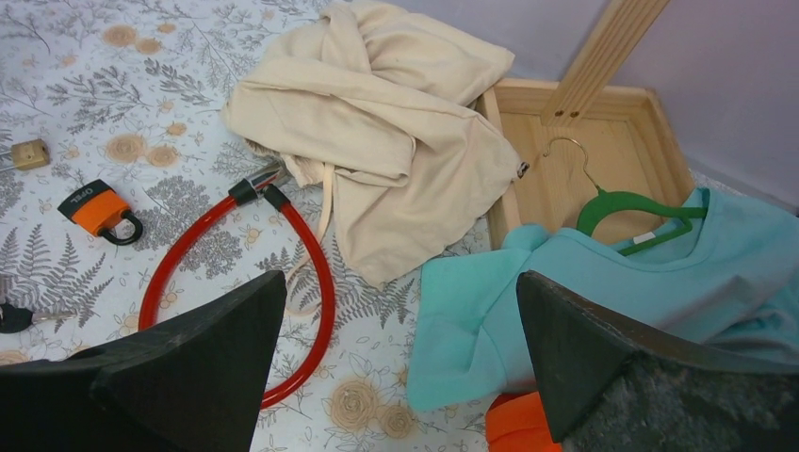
For alignment with the orange padlock, the direction of travel is left.
Centering the tool tip on the key @ x=18, y=317 calls for a sideways translation of 32.9cm to the left.
The forward distance from the fingertips along the tool axis to the orange padlock is 18.1cm.
